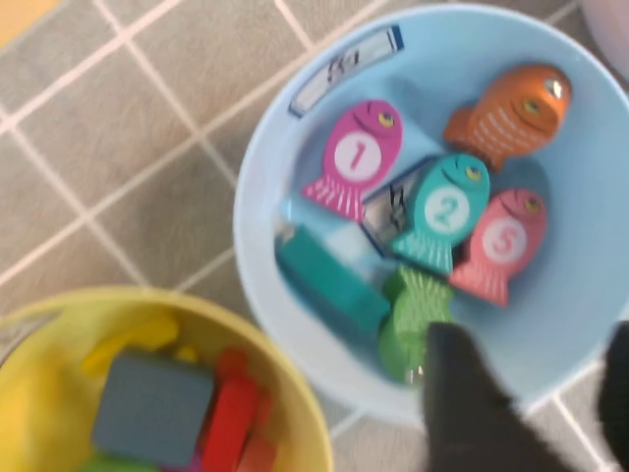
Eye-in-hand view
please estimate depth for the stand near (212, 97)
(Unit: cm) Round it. Not found.
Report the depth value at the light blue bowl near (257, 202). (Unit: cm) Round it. 19
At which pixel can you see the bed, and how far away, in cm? No bed visible.
